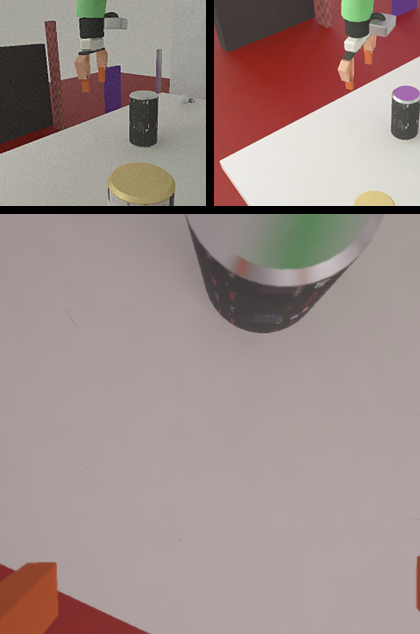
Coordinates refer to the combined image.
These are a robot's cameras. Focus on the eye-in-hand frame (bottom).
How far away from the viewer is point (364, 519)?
0.26 meters

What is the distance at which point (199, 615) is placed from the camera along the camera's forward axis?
0.27 metres

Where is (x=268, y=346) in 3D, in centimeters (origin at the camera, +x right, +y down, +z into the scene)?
(3.4, -4.5, 25.8)

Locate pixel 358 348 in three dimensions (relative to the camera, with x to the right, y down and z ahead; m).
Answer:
(0.086, -0.044, 0.255)

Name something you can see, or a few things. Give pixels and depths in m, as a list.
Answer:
- can (280, 227): 0.135 m

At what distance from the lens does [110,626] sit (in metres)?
1.21

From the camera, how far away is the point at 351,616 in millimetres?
266

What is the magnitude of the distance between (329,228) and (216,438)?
5.88 inches

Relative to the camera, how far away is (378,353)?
0.836 feet

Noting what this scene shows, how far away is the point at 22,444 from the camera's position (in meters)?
0.27

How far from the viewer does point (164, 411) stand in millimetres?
264

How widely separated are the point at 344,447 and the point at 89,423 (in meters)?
0.15

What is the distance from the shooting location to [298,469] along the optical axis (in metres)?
0.26

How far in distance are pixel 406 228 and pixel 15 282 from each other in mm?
224
